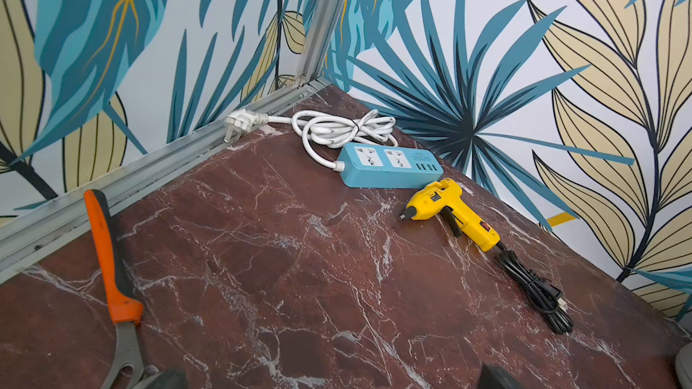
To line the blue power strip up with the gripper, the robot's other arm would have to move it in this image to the left.
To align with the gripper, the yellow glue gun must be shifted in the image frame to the left.
